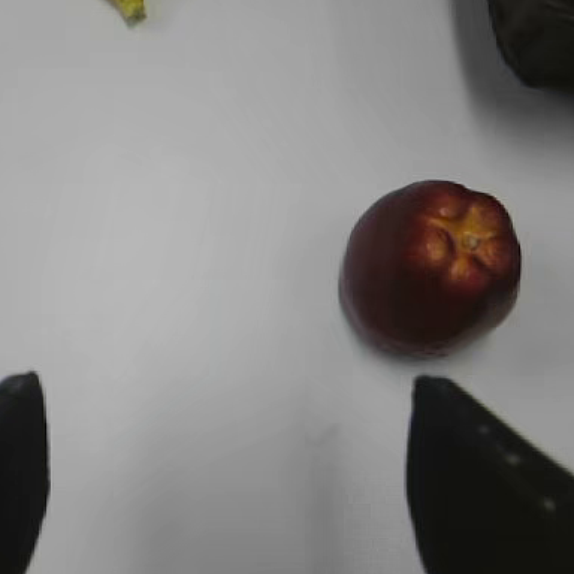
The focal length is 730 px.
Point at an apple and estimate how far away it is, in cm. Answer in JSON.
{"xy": [429, 277], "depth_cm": 28.3}
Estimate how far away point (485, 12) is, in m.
0.39
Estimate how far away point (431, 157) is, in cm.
37.2
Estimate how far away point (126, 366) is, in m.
0.34
